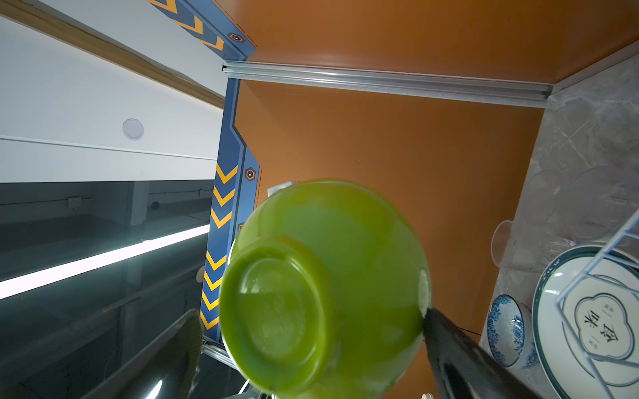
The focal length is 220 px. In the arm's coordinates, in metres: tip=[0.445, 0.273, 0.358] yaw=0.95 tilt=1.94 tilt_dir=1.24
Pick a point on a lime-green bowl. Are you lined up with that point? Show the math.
Lime-green bowl: pixel (324, 291)
Going straight down, the gripper lands at: (384, 355)
Offset right in the image ≈ 0.000 m
Offset up in the image ≈ -0.028 m (measured in the arm's xy plane; from this camera angle, the point appears above the landing spot)
Image right, in the arm's axes = (cos(yaw), sin(yaw)) = (cos(0.95), sin(0.95)) = (0.582, 0.813)
Image up, in the arm's axes = (-sin(yaw), cos(yaw)) = (-0.813, 0.582)
Move = offset right · image right + offset up · image up = 0.000 · (0.582, 0.813) + (-0.028) · (-0.813, 0.582) = (0.023, -0.016) m
New position = tip + move = (0.445, 0.273) + (0.023, -0.016) = (0.468, 0.257) m
Distance to move = √(0.023² + (-0.016)²) = 0.028 m
Lined up (within 0.02 m)? 0.028 ≥ 0.02, so no
